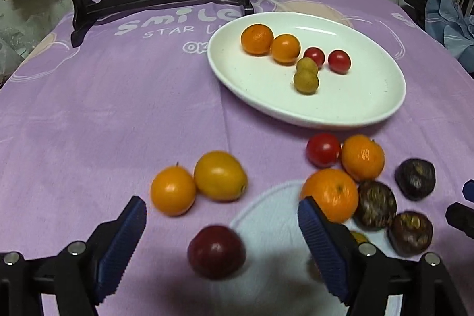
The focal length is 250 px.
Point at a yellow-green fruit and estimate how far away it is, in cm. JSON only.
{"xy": [220, 177], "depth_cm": 17.6}
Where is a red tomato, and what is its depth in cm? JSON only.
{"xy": [322, 148], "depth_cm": 19.4}
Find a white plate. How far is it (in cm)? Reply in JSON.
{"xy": [361, 96], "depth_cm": 26.1}
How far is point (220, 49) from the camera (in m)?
0.30
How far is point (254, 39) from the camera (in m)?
0.30
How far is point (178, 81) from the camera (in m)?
0.29
